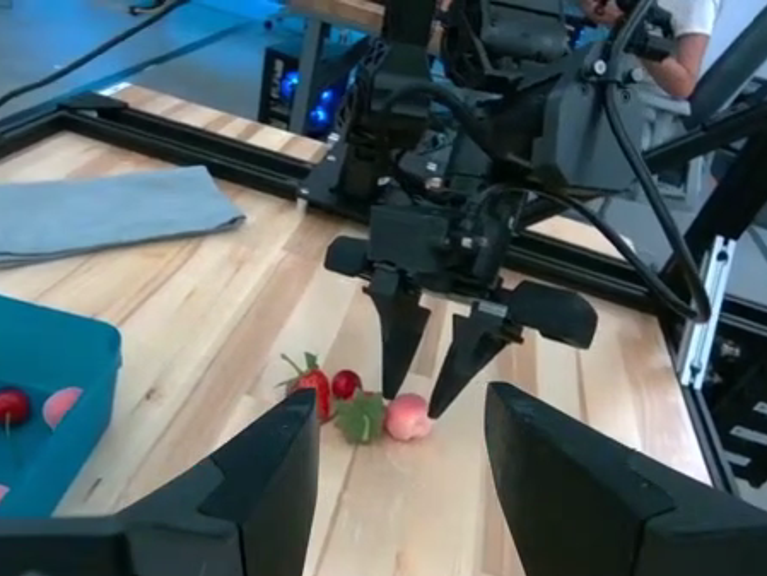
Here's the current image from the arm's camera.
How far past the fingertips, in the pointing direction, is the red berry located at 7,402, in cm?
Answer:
19.7 centimetres.
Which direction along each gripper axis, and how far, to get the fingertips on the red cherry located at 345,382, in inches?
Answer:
0.5 inches to the left; 5.2 inches down; 10.6 inches forward.
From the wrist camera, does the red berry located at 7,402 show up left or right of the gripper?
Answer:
Left.
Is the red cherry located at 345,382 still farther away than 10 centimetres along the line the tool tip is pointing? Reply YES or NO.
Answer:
YES.
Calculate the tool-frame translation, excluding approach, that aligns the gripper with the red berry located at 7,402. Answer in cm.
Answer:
21.8 centimetres to the left; 10.9 centimetres down.
